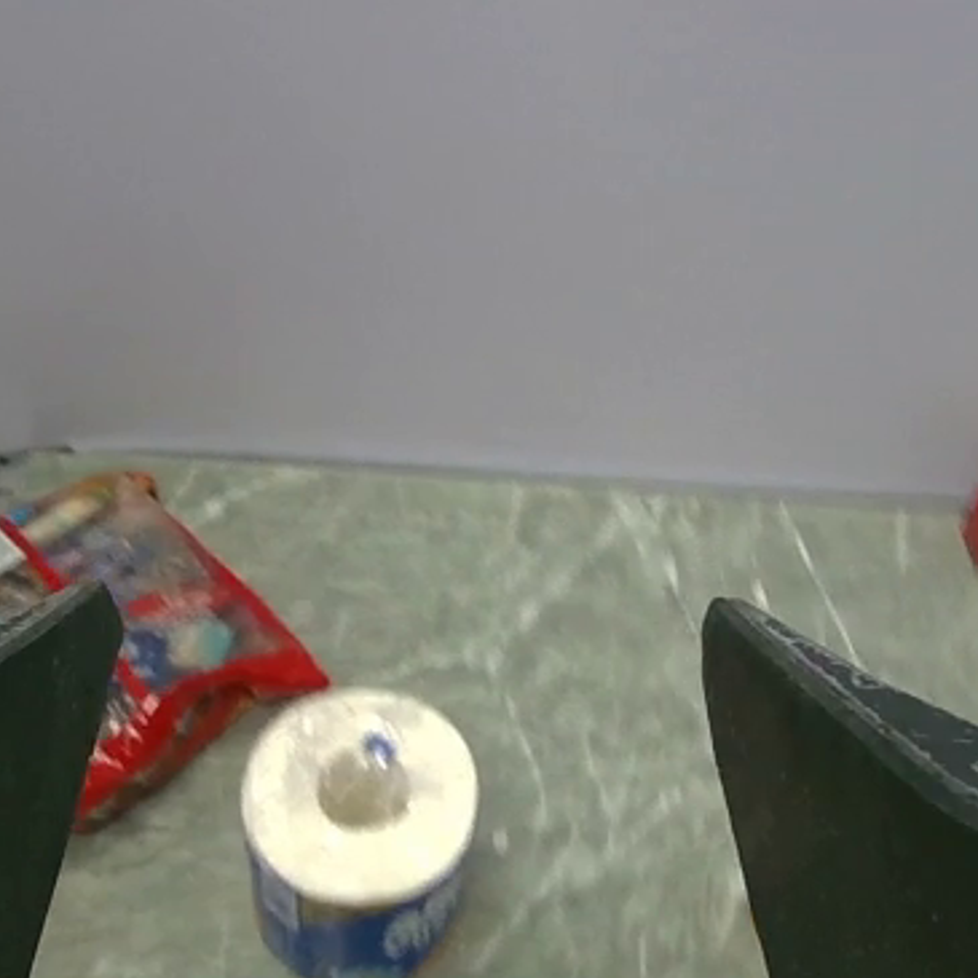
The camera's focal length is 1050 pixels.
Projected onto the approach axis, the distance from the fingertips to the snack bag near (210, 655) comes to 20.6 centimetres.
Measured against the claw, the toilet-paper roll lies left.
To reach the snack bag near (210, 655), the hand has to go left.
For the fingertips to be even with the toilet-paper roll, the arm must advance 11.1 centimetres.
